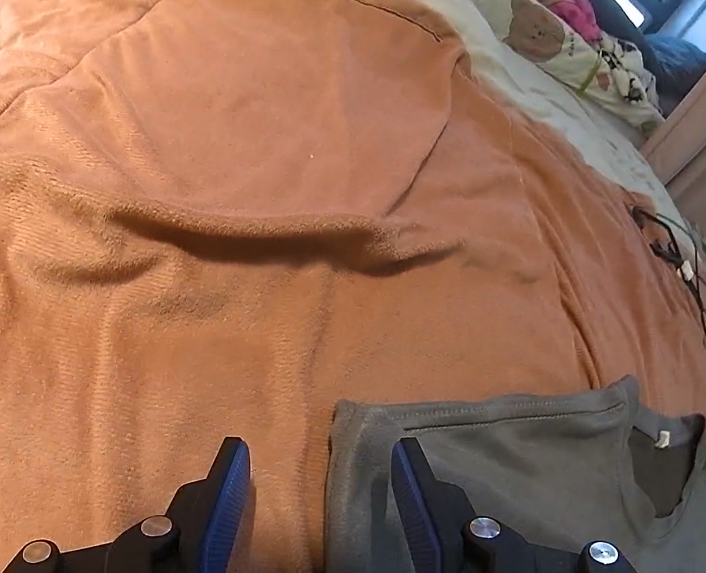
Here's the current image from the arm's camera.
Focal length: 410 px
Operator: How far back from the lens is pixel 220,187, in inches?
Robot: approximately 7.4 inches
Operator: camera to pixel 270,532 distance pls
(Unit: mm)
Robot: approximately 122 millimeters
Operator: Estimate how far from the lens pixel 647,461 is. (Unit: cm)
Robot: approximately 22.2 centimeters
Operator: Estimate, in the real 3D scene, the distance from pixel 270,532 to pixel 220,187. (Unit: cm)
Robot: approximately 15.2 centimeters
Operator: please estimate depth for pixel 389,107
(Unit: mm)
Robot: approximately 302 millimeters
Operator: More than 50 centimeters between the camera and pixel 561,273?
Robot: no
